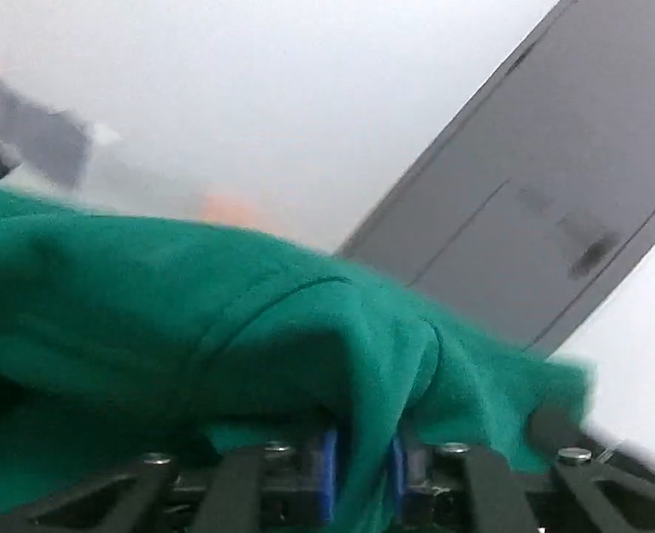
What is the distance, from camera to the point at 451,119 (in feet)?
7.001

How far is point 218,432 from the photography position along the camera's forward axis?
0.122m

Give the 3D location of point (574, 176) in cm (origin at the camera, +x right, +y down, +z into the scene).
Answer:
(77.4, -29.6, 162.6)

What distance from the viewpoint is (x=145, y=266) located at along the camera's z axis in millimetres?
123

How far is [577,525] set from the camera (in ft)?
0.242

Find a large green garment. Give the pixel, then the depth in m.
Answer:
(72,302), 0.127 m

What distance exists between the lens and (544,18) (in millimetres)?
1963

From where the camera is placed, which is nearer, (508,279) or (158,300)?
(158,300)

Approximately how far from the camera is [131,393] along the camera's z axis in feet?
0.425

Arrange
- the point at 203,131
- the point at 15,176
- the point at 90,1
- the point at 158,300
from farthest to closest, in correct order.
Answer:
the point at 203,131, the point at 90,1, the point at 15,176, the point at 158,300

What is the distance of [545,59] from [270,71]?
1.016 metres

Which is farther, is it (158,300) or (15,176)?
(15,176)

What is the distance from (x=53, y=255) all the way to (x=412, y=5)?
1.939 meters

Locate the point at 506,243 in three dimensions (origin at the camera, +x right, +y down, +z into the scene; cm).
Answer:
(57.3, -7.7, 172.8)

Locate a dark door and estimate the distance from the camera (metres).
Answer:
[611,162], 1.541 metres

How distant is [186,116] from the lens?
1774 millimetres

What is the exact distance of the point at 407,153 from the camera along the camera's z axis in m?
2.175

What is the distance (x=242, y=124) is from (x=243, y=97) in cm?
9.8

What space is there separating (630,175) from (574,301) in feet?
1.410
